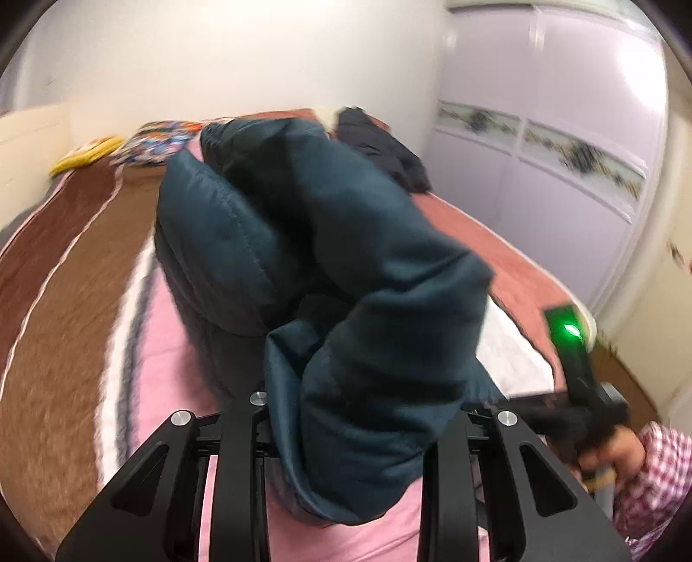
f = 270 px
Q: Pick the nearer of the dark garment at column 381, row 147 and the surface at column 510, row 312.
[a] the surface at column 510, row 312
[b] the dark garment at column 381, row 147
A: a
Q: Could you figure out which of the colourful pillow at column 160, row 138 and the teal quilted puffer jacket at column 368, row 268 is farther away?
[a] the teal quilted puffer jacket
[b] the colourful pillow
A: b
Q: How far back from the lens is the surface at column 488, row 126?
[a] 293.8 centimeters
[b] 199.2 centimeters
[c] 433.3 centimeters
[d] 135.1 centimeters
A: d
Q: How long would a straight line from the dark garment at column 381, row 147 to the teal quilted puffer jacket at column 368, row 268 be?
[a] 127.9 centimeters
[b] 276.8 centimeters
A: a
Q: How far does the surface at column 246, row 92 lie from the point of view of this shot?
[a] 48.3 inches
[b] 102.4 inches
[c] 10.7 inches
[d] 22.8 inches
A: a
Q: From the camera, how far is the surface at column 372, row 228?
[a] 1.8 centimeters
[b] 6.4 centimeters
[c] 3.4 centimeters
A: b
